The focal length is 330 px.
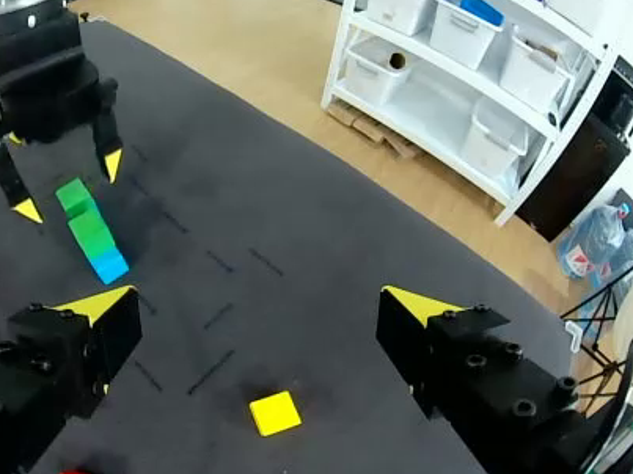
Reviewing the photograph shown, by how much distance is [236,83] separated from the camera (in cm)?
168.0

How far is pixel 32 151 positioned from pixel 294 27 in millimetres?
2433

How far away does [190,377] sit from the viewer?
25.7 cm

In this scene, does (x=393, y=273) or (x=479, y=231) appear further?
(x=479, y=231)

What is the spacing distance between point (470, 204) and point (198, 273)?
4.886ft

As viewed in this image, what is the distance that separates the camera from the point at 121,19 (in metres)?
1.96

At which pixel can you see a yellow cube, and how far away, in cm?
(277, 415), 23.0 cm

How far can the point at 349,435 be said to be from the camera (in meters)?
0.26

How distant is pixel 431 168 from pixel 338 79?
2.159 feet

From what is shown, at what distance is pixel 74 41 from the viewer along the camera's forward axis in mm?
149

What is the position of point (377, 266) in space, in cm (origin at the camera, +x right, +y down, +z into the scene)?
(6.7, 3.3, 36.1)

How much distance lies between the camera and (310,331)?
12.03 inches

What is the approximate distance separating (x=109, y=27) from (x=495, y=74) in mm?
1417

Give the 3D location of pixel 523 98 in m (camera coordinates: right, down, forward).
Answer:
(0.867, -0.504, 1.073)

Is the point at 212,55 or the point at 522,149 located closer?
the point at 522,149

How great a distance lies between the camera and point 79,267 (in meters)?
0.28

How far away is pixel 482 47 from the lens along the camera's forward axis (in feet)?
3.36

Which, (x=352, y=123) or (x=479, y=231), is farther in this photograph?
(x=352, y=123)
